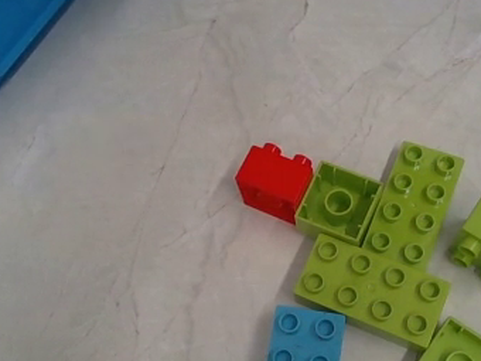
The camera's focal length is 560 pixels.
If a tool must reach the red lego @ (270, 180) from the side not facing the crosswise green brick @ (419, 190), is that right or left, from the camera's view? left
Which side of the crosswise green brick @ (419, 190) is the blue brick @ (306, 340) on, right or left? left
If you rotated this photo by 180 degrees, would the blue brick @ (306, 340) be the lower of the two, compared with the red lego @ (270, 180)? no
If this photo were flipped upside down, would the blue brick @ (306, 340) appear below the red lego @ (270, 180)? no
